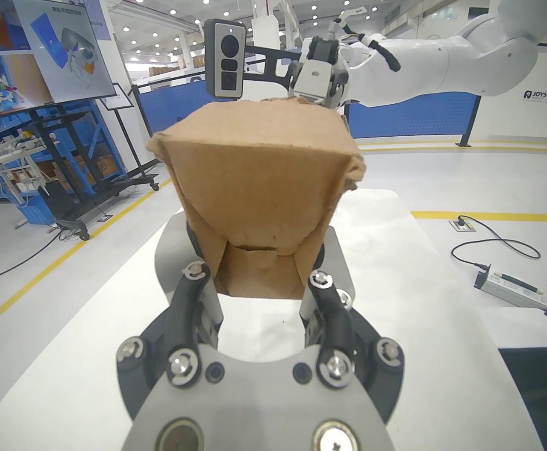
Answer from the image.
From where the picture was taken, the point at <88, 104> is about 212.4 cm away.
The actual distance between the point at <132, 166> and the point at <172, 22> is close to 384.6 cm.
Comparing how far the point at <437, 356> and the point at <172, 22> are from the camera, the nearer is the point at <437, 356>.
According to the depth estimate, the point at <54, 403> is 20.7 cm from the camera.
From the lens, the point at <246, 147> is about 7.0 cm away.
